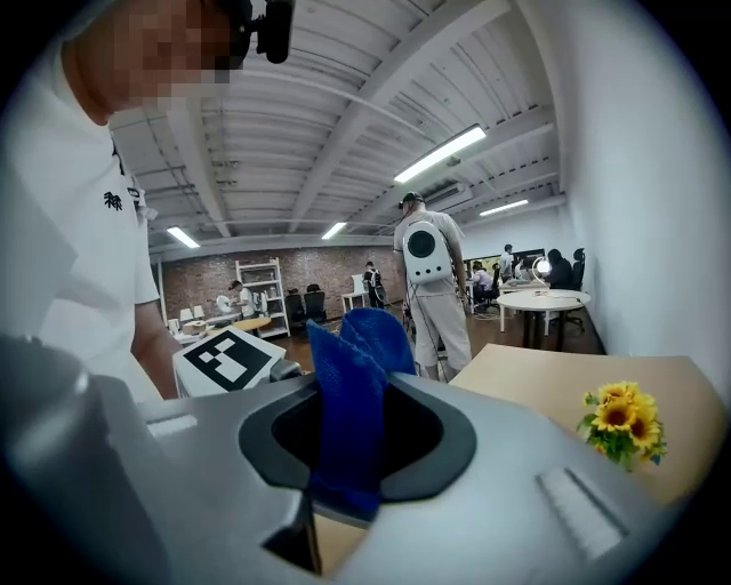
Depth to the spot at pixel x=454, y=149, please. It's about 125.6 centimeters away.
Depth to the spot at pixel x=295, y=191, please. It's about 265.7 centimeters away.
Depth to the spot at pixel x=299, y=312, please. It's about 385.7 centimeters away.
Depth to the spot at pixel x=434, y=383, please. It's about 7.8 centimeters away.
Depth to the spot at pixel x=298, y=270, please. It's about 447.7 centimeters away.
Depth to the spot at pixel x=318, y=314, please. It's about 352.9 centimeters away.
